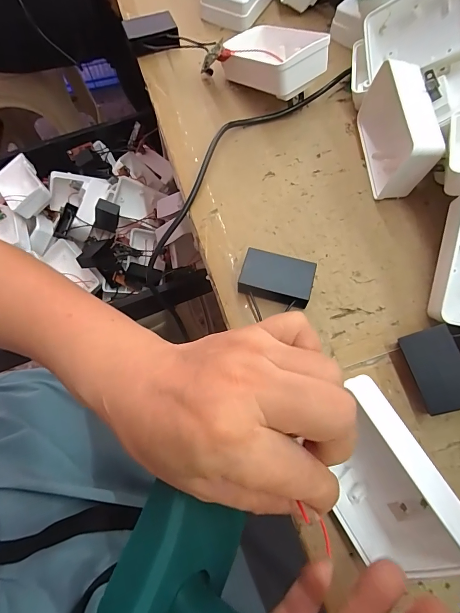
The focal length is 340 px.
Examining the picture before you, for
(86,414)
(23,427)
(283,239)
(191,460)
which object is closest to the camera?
(191,460)

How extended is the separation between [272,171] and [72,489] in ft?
1.095

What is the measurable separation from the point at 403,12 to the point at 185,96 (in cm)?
19.1

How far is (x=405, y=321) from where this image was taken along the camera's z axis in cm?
23.2

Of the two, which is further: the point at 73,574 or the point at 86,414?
the point at 86,414

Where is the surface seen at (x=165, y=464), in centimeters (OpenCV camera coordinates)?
(-2.7, 6.6, 14.3)

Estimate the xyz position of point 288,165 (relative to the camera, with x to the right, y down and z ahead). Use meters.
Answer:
(0.050, -0.119, 0.282)

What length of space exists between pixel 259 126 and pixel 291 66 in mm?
53

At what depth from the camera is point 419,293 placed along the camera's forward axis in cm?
23.8

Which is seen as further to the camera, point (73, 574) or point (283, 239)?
point (73, 574)

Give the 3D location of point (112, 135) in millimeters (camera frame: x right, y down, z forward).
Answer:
(-202, -295, 582)

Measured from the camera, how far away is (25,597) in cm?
25.2

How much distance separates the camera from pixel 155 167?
0.569 metres

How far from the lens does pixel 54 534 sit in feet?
0.946

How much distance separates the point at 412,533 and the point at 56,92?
3.437 ft

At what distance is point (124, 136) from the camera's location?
1.857 feet

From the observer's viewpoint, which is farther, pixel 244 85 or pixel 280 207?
pixel 244 85

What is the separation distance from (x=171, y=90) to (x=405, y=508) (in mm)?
373

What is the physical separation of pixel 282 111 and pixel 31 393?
0.376 meters

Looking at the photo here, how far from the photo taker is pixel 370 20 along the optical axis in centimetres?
27.1

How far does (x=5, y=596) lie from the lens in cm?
24.6

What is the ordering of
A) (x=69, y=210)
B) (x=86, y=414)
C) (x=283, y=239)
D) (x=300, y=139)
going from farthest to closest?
(x=69, y=210), (x=86, y=414), (x=300, y=139), (x=283, y=239)

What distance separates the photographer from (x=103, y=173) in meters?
0.561
